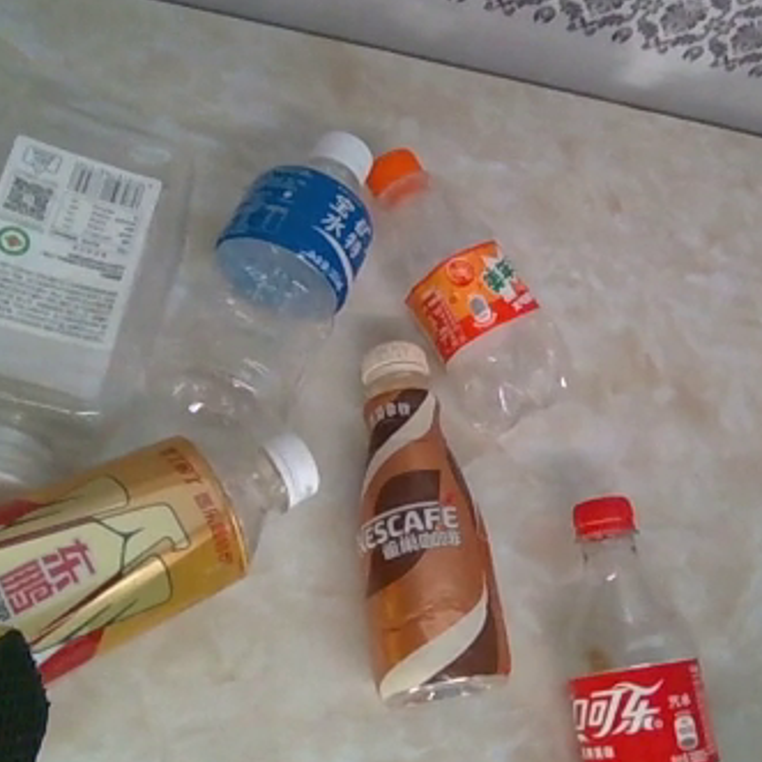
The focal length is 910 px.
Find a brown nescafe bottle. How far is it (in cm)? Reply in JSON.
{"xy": [438, 638], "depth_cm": 36.3}
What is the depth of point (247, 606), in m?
0.395
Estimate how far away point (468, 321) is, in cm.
44.1
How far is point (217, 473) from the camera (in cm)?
36.0
